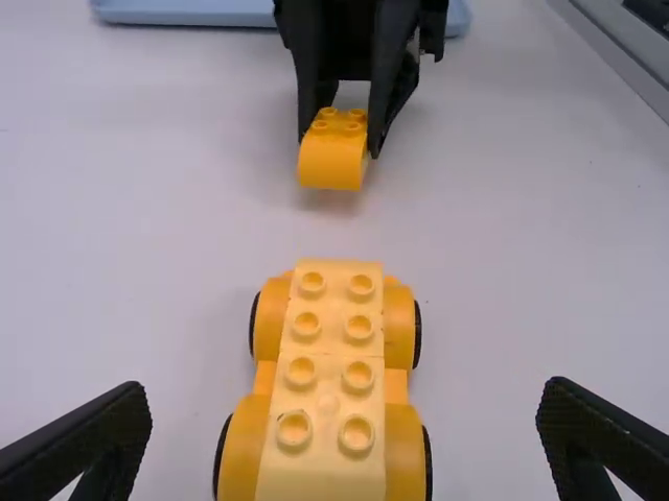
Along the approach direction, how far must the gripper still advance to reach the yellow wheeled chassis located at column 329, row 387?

1.6 centimeters

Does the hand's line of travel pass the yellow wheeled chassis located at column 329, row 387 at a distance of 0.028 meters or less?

yes

